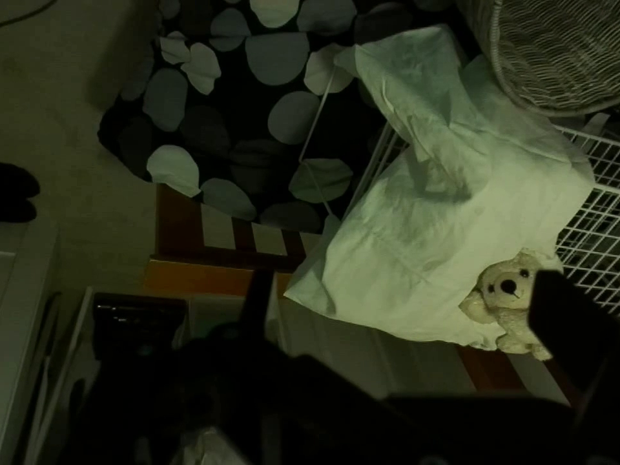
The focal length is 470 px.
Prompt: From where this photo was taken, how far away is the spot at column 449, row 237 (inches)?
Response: About 18.7in.

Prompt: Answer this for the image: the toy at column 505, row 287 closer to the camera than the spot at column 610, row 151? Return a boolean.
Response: true

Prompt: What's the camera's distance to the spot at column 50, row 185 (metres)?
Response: It's 1.605m away.

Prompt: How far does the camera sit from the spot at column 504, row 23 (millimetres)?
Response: Looks like 610mm.

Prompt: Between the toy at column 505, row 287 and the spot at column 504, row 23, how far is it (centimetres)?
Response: Roughly 34.8cm in a straight line.

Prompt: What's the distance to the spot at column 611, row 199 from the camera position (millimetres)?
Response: The spot at column 611, row 199 sits about 533mm away.

